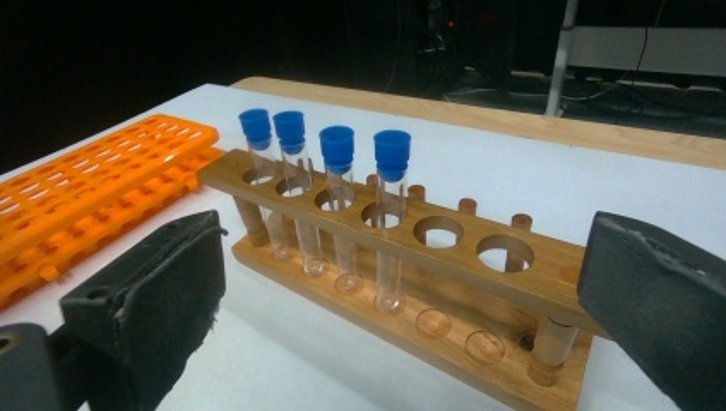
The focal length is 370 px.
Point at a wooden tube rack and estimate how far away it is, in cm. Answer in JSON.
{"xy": [470, 317], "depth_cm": 21.4}
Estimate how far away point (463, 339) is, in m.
0.204
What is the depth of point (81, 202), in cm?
30.4
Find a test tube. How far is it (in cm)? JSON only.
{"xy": [288, 120], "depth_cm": 19.2}
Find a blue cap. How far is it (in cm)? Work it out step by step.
Pixel: (391, 141)
Edges: (392, 131), (392, 180)
Size in pixels = 180 - 131 = 49 px
Physical size ≈ 2.2 cm
Depth = focal length · physical size / size in pixels = 370 · 2.2 / 49 = 16.6 cm
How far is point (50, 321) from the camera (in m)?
0.273
